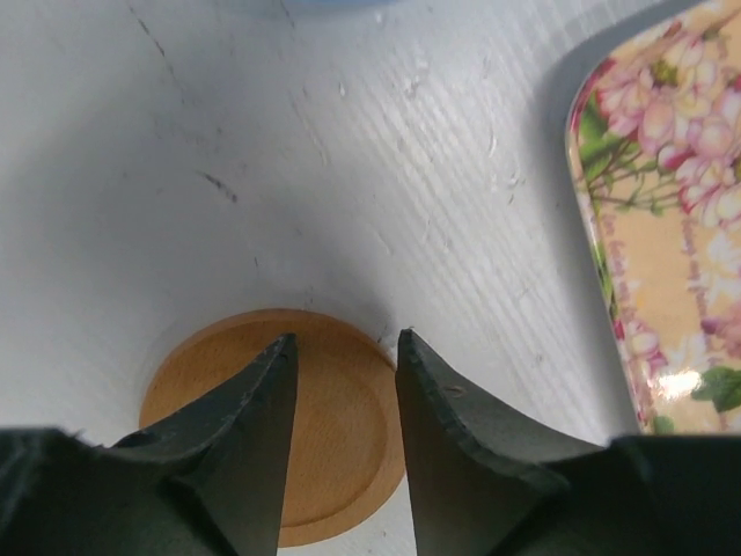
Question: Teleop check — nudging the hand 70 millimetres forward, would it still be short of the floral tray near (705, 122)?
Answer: No.

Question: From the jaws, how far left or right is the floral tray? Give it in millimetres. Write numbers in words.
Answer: One hundred five millimetres right.

